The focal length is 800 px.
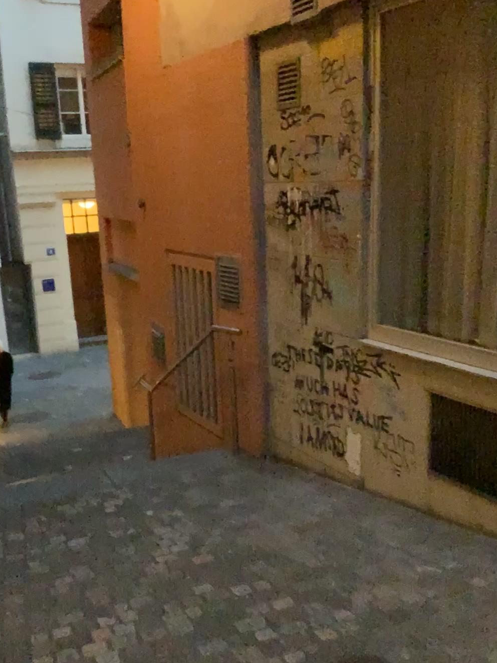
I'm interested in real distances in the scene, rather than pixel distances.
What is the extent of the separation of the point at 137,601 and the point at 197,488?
1.52 m

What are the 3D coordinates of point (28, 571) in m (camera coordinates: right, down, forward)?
(-1.00, 1.09, 3.55)

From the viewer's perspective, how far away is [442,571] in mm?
3202

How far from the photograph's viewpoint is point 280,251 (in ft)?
15.9

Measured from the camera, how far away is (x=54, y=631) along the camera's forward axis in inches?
116

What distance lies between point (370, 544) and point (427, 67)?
7.42 ft

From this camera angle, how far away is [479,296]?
12.5 feet

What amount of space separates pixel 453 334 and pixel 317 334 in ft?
2.81

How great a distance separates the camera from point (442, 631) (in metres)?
2.71

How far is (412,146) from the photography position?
4.10 meters

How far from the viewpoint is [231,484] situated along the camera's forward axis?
4710 mm

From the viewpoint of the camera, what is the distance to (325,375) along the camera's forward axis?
15.0ft

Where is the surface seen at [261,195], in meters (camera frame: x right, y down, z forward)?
(0.08, -0.83, 4.95)

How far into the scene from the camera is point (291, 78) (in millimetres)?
4519

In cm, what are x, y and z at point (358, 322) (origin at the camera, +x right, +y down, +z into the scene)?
(59, -4, 431)

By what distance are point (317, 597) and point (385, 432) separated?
50.1 inches
